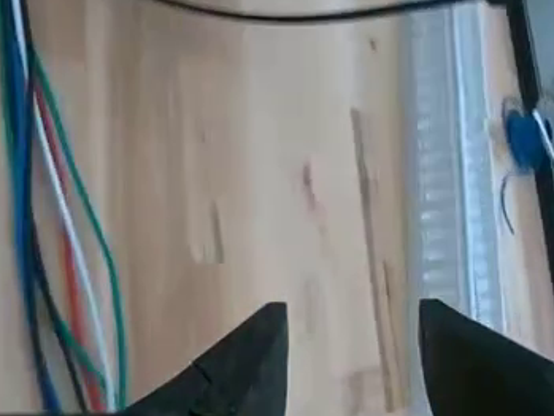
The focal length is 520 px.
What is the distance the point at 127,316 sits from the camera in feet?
0.67

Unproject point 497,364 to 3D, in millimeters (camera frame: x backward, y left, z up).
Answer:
(-73, -32, -23)

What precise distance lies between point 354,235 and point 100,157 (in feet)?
0.55

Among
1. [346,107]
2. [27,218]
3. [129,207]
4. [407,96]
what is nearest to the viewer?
[27,218]

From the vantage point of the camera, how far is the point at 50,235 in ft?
0.62

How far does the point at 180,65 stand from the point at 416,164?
0.639ft

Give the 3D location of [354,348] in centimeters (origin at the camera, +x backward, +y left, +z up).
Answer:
(-30.1, -4.7, -8.4)

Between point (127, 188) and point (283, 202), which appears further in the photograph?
point (283, 202)

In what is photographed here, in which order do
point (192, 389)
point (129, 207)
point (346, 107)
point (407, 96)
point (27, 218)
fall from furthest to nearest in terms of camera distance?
point (407, 96) → point (346, 107) → point (129, 207) → point (27, 218) → point (192, 389)

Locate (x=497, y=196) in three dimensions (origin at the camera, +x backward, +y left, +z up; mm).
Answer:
(-503, -221, 12)

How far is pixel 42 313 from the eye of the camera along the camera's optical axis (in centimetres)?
18.3

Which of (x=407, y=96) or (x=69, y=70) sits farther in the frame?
(x=407, y=96)

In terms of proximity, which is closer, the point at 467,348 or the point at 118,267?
the point at 467,348

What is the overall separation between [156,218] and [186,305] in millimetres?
40

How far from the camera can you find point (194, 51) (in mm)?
255

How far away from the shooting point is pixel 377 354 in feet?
1.03

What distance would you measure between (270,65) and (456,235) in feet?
0.53

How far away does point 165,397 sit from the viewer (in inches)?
2.49

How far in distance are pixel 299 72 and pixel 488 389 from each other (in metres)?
0.26

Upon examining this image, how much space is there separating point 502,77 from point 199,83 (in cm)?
44.4

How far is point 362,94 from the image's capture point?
35.6 cm

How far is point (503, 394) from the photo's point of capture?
0.222ft

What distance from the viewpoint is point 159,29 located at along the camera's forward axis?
0.24 metres
